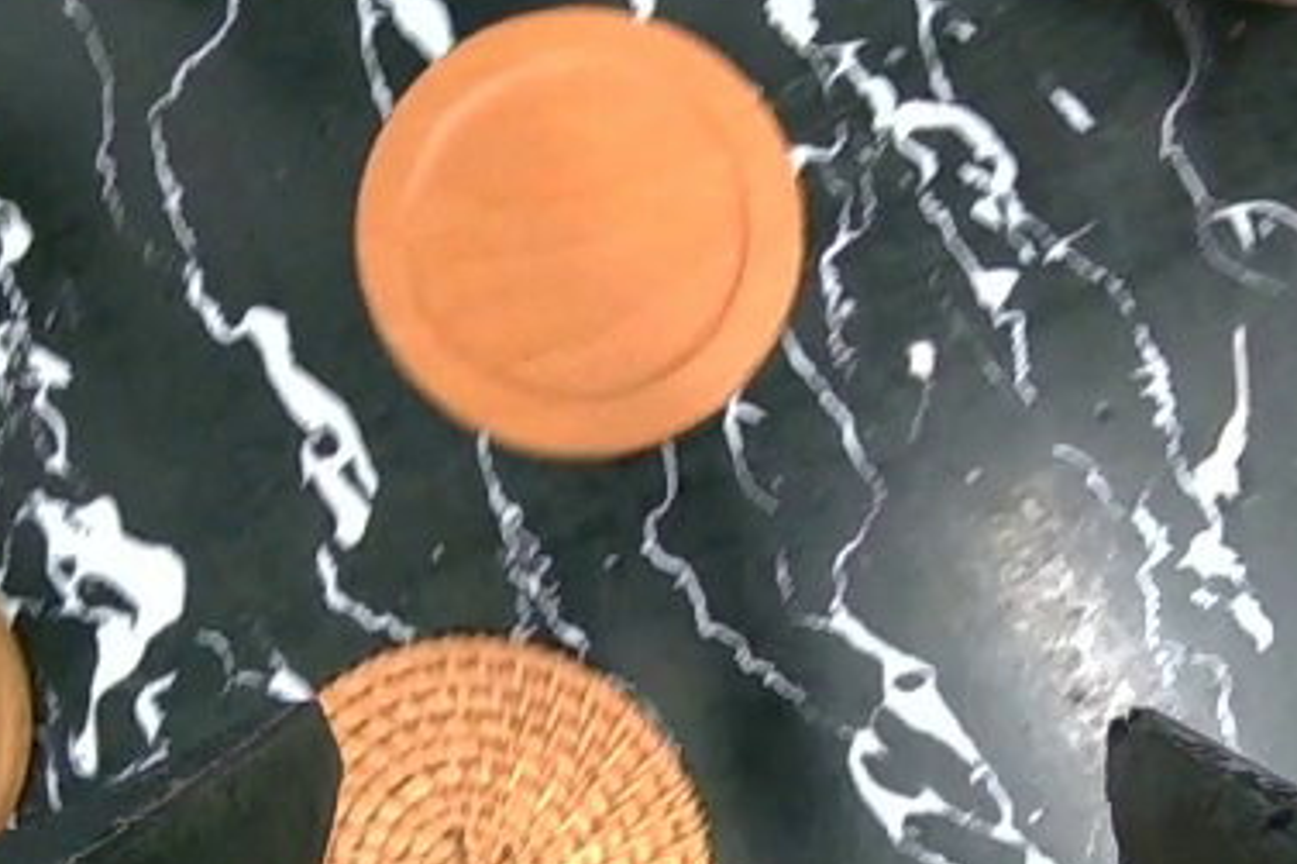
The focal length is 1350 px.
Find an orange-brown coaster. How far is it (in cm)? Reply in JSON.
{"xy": [579, 218], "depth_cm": 27.0}
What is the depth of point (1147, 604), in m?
0.274
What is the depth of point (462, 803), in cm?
27.1
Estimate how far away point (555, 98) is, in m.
0.270
